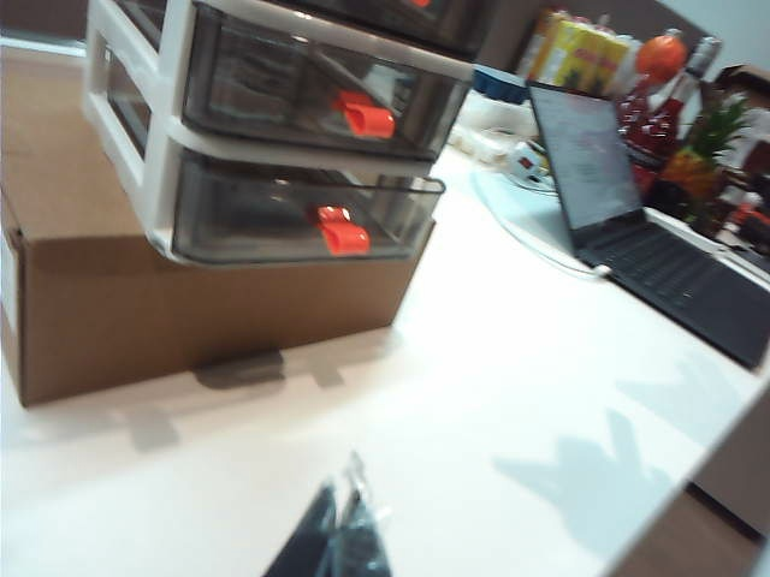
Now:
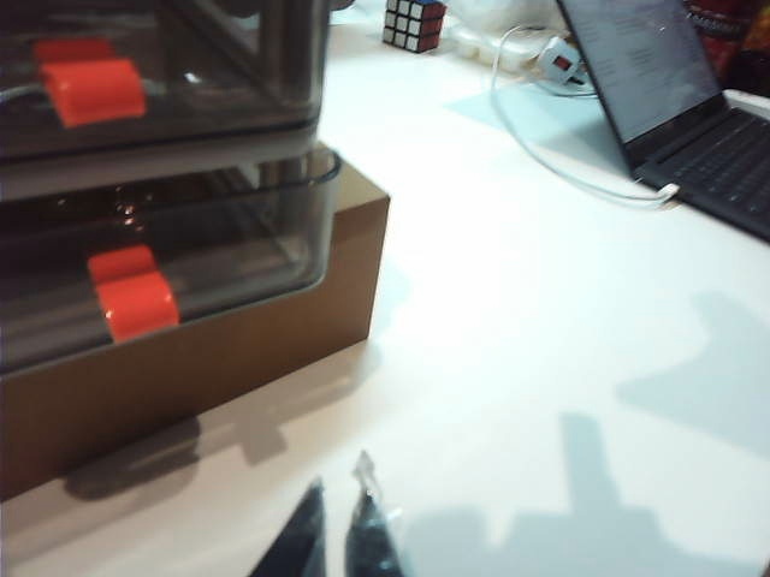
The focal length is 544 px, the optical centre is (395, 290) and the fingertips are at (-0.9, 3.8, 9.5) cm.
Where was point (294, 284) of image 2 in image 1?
[401, 254]
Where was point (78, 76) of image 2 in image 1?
[369, 113]
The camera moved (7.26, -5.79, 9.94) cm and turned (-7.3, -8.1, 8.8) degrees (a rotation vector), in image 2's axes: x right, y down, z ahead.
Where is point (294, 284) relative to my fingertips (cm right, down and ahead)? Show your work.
Match in image 1: (401, 254)
Lens distortion: small
Without the rotation = (401, 254) rotated by (7.3, 8.1, -8.8) degrees = (468, 176)
Shift in x = 468 - 294 = 174 px
Pixels from centre = 468 - 395 = 73 px
Depth = (focal length * move right - pixels from centre * move ahead) / shift = (544 * 7.26 - 73 * 9.94) / 174 = (3949.44 - 725.62) / 174 = 3223.82 / 174 = 18.5 cm
Right of the camera = (x - centre x) * depth / focal length = (294 - 395) * 18.5 / 544 = -3.4 cm
Down from the camera = (y - centre y) * depth / focal length = (284 - 290) * 18.5 / 544 = -0.2 cm
From the fingertips = (right, down, depth) - fingertips = (-3.4, -0.2, 18.5) - (-0.9, 3.8, 9.5) = (-2.5, -4.0, 9.0) cm
Is that point where the fingertips would close? no
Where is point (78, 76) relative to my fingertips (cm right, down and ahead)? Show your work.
Match in image 1: (369, 113)
Lens distortion: small
Without the rotation = (369, 113) rotated by (7.3, 8.1, -8.8) degrees = (413, 33)
Shift in x = 413 - 78 = 335 px
Pixels from centre = 413 - 395 = 18 px
Depth = (focal length * move right - pixels from centre * move ahead) / shift = (544 * 7.26 - 18 * 9.94) / 335 = (3949.44 - 178.92) / 335 = 3770.52 / 335 = 11.3 cm
Right of the camera = (x - centre x) * depth / focal length = (78 - 395) * 11.3 / 544 = -6.6 cm
Down from the camera = (y - centre y) * depth / focal length = (76 - 290) * 11.3 / 544 = -4.4 cm
From the fingertips = (right, down, depth) - fingertips = (-6.6, -4.4, 11.3) - (-0.9, 3.8, 9.5) = (-5.7, -8.2, 1.8) cm
Is that point where the fingertips would close? no
